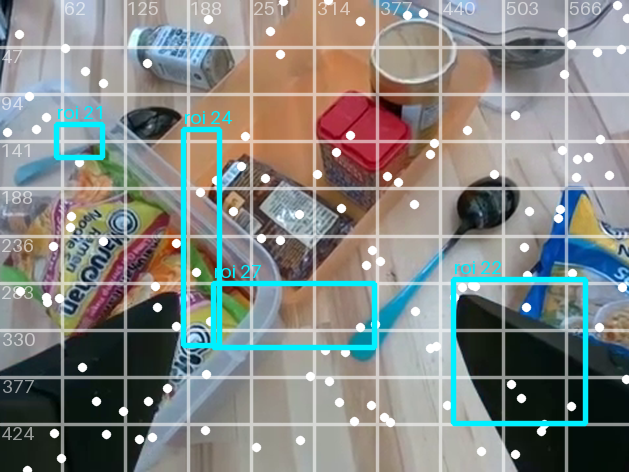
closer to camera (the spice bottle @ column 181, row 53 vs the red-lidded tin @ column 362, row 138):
the red-lidded tin
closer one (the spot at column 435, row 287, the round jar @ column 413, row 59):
the round jar @ column 413, row 59
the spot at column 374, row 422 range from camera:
32.7 cm
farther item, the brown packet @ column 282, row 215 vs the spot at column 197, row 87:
the spot at column 197, row 87
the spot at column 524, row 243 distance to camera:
36.3 cm
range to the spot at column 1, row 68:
52.0 cm
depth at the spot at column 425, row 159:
34.2 cm
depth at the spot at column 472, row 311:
10.3 cm
